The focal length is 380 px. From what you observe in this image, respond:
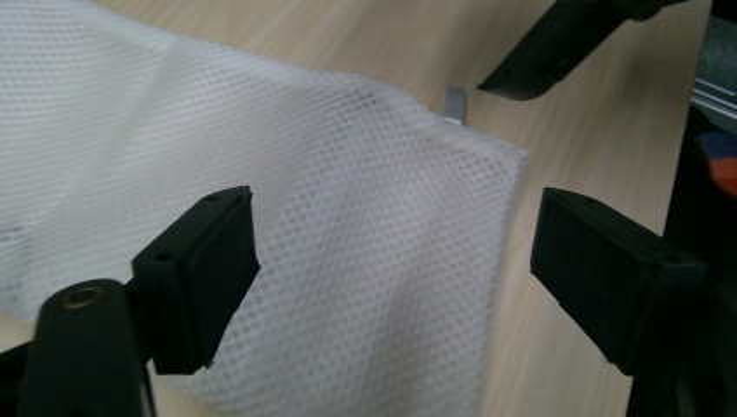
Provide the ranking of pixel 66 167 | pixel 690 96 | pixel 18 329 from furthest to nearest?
pixel 690 96 → pixel 66 167 → pixel 18 329

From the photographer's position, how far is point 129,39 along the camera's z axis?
0.205m

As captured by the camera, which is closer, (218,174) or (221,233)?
(221,233)

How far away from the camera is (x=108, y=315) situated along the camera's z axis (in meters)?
0.061

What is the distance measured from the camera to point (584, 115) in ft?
0.671

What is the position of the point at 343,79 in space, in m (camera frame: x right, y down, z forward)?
(-0.013, -0.069, 0.199)

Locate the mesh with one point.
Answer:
(348, 190)

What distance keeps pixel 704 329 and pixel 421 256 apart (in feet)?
0.361

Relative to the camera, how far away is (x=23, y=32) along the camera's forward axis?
0.673ft

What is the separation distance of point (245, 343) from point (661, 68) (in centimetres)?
26.8

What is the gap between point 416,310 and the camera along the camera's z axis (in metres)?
0.161

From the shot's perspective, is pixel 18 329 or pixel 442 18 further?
pixel 442 18

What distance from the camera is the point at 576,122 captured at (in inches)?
7.97

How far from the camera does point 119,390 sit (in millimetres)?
48

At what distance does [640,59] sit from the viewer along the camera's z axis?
0.221m

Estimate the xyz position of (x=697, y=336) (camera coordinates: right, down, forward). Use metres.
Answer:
(0.058, 0.022, 0.065)

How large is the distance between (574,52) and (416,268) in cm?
10.9
